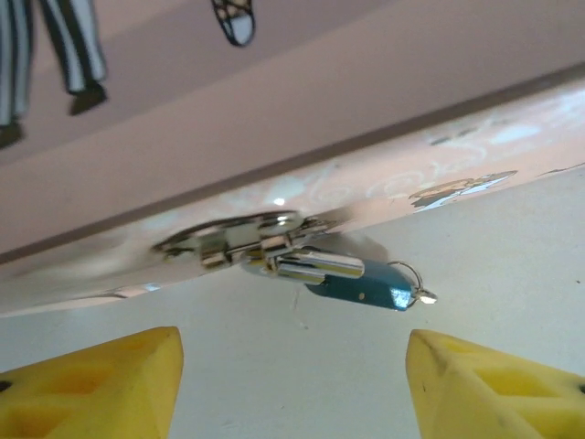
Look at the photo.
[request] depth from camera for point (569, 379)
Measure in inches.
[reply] 2.6
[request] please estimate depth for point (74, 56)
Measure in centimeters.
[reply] 4.9
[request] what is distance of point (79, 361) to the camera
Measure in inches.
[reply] 2.8
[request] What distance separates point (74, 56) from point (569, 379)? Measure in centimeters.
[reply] 9.9
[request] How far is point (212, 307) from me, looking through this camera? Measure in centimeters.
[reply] 13.3
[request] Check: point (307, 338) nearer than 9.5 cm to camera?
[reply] No
